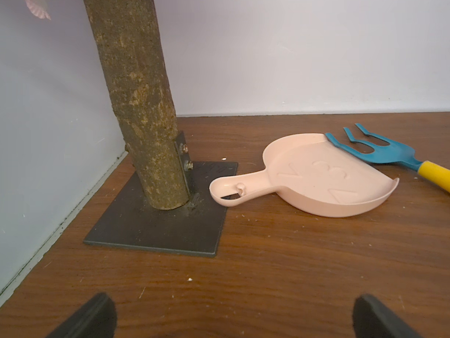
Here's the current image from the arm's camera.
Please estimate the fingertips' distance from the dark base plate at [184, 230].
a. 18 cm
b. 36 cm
a
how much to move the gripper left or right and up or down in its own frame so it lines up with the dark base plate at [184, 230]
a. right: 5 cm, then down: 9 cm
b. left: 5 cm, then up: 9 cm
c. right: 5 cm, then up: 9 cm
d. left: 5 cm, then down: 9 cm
d
